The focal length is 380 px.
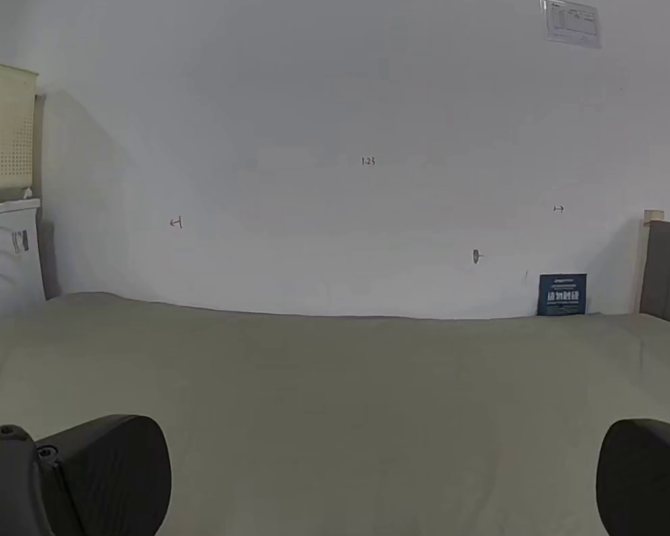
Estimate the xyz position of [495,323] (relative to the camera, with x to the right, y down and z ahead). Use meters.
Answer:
(0.465, 0.170, 1.059)

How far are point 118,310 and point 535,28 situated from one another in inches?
63.13

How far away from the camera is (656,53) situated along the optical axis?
34.12 inches

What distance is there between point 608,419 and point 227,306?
1115mm

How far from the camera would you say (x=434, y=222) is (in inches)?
43.95

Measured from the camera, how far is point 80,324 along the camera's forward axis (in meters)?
0.97

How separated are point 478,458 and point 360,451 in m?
0.17

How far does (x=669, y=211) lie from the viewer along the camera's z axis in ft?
3.21

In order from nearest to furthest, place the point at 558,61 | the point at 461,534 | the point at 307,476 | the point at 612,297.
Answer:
the point at 461,534 → the point at 307,476 → the point at 558,61 → the point at 612,297

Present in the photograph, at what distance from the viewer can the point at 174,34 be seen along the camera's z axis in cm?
109.9

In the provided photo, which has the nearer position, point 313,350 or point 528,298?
point 313,350

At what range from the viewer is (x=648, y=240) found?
3.113 ft

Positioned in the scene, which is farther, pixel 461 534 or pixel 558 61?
pixel 558 61

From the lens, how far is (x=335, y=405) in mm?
663

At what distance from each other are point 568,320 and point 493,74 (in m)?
0.80

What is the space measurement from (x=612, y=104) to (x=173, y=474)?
146.5cm

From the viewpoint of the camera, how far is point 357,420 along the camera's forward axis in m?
0.61

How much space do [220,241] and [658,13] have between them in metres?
1.77

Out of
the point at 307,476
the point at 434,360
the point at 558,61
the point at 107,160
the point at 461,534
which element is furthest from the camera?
the point at 107,160

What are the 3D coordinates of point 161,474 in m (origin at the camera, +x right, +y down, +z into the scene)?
(-0.047, 0.054, 0.087)

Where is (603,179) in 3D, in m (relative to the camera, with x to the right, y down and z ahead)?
(0.855, -0.272, 1.004)

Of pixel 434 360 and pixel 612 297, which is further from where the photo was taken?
pixel 612 297

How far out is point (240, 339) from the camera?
37.89 inches
